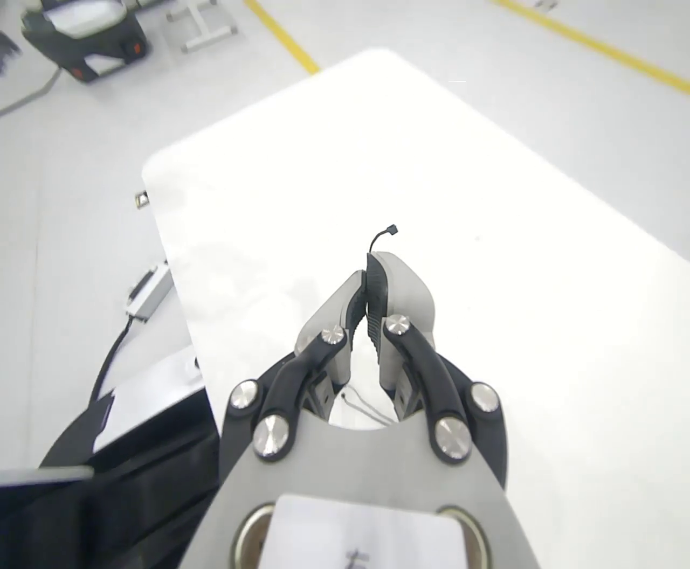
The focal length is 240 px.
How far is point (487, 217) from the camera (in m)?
0.352
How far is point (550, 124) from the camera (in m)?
1.299
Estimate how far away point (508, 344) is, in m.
0.285
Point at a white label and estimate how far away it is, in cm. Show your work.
Pixel: (310, 532)
Edge pixels: (268, 532), (462, 532)
Size in the image = 462 - 268 = 194 px
True size ≈ 3.6 cm
Depth = focal length × true size / size in the image = 240 × 3.6 / 194 = 4.5 cm
